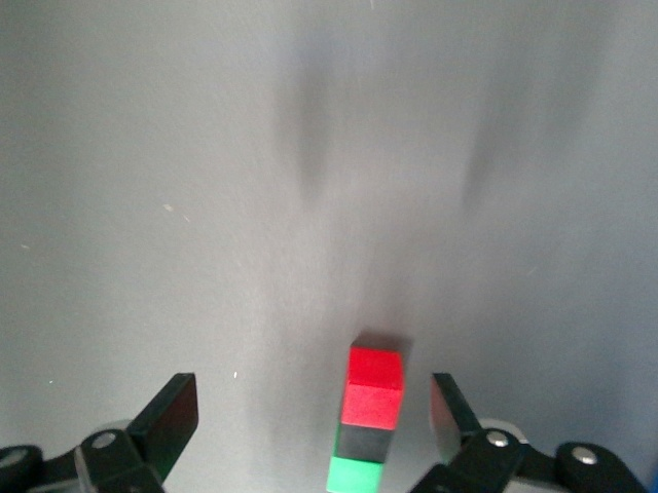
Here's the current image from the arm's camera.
distance between the red cube near x=374, y=387 and the black cube near x=364, y=443	5.1cm
d(the green cube near x=356, y=477, the point at x=294, y=422)	5.9cm
the point at x=450, y=33 / the point at x=552, y=176 distance	9.8cm
